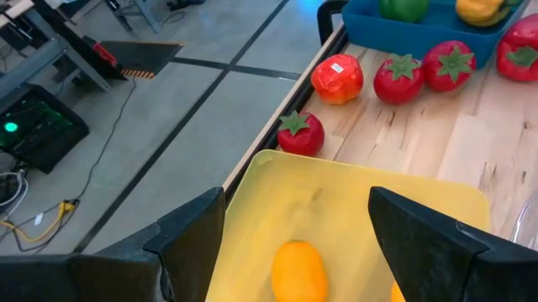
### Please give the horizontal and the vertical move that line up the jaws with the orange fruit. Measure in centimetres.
Right: 1.8 centimeters and down: 14.8 centimeters

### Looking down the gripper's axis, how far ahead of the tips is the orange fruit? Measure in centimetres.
About 12.2 centimeters

